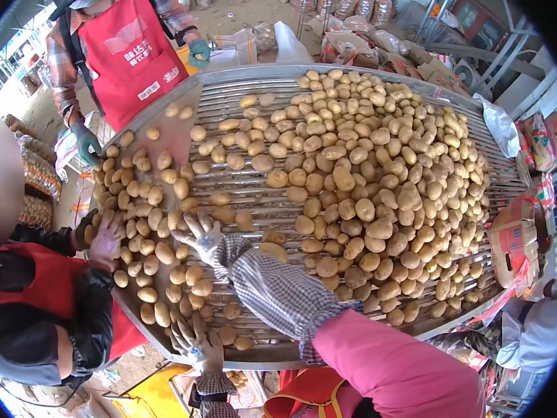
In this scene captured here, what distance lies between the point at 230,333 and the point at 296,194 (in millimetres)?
399

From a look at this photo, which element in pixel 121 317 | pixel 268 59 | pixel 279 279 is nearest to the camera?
pixel 279 279

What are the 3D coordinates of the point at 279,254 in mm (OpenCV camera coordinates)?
(2, 108, 498)

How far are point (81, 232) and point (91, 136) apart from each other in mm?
332

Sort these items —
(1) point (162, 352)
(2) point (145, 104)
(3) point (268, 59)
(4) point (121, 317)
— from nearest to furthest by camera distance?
(1) point (162, 352) < (4) point (121, 317) < (2) point (145, 104) < (3) point (268, 59)

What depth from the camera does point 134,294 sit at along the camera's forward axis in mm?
465

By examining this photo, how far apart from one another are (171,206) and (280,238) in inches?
13.49

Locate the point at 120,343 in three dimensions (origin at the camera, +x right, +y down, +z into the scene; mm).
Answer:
(-486, 421, 425)

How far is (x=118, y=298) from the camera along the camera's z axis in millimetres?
444

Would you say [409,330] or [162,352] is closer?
[162,352]

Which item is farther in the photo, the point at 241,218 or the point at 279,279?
the point at 241,218

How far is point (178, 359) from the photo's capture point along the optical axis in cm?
39.4

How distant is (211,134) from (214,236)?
0.365 m

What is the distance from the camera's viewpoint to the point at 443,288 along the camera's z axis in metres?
0.476

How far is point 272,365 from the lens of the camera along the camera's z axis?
42.1 centimetres

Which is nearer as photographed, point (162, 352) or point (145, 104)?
point (162, 352)

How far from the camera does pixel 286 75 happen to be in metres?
0.726

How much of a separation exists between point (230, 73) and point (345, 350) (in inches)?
36.07

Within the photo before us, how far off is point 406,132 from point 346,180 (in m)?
0.261

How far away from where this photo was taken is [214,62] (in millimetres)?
936

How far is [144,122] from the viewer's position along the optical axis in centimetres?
67.4

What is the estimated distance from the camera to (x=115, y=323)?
0.437m

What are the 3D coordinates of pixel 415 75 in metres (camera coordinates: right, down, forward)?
(1.346, -1.282, 1.442)
